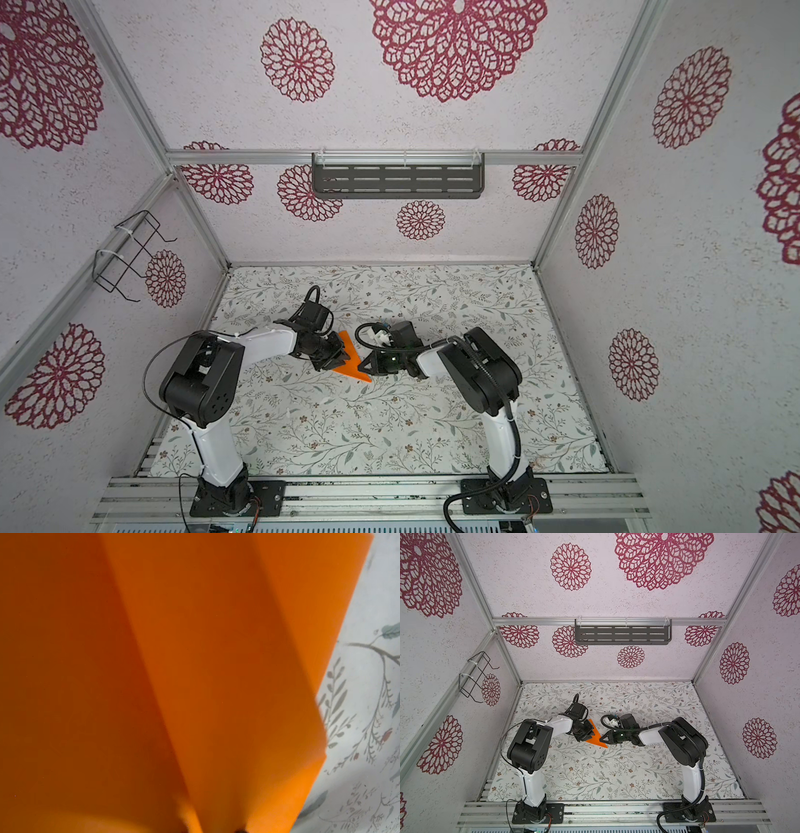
**Between the point at (370, 571) and the paper plane located at (76, 659), how far is it (centimetres)?**
9.3

**distance camera the point at (314, 832)
Measure in centimetres.**
16.0

**Estimate depth: the point at (33, 817). Measure in centimetres.**
5.8

**Where along the depth axis is the paper plane located at (76, 659), counting from the camera (centimetres)?**
5.2

**Tell me the distance from the viewpoint to the point at (383, 596). Measure in centimetres.**
9.1

**camera to the point at (90, 758) distance pls
Measure in centimetres.**
6.0

**Tell me how far into the scene the point at (370, 571) sits, measured from the camera. Measure in centimetres.**
8.2

